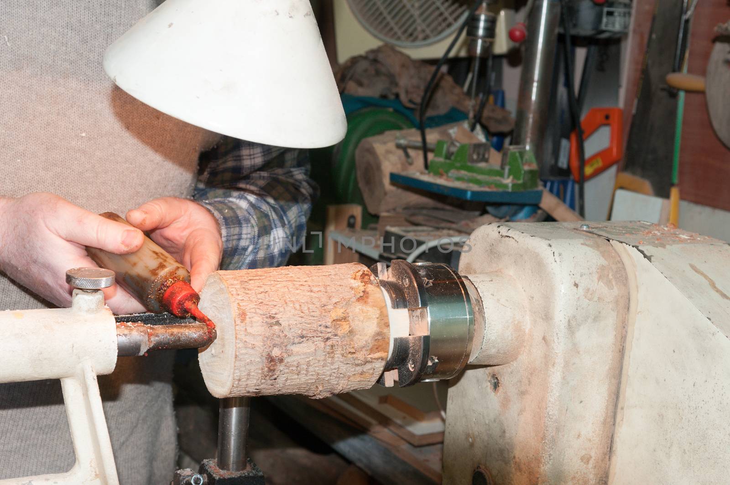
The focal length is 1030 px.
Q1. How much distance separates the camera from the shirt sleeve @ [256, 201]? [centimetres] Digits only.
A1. 111.6

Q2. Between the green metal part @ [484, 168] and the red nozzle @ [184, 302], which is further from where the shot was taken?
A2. green metal part

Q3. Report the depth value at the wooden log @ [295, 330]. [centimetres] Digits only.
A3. 75.8

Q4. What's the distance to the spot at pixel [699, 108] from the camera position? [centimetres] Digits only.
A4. 159.8

